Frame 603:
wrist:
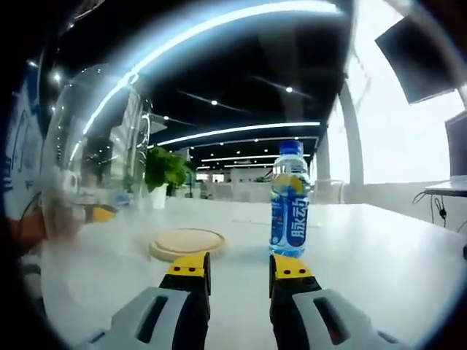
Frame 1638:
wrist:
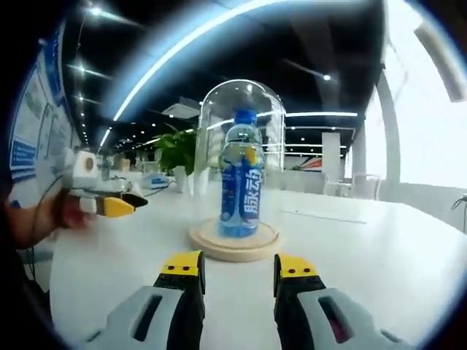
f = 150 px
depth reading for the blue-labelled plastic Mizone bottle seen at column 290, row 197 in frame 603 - 0.24 metres
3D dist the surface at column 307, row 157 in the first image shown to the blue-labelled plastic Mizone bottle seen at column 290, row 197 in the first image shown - 5.47 metres
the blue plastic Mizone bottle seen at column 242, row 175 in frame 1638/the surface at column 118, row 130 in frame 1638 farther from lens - the surface at column 118, row 130 in frame 1638
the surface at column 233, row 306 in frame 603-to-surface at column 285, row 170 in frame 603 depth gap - 0.13 metres
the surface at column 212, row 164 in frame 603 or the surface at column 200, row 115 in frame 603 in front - the surface at column 200, row 115 in frame 603
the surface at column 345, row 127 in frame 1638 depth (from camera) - 4.03 metres
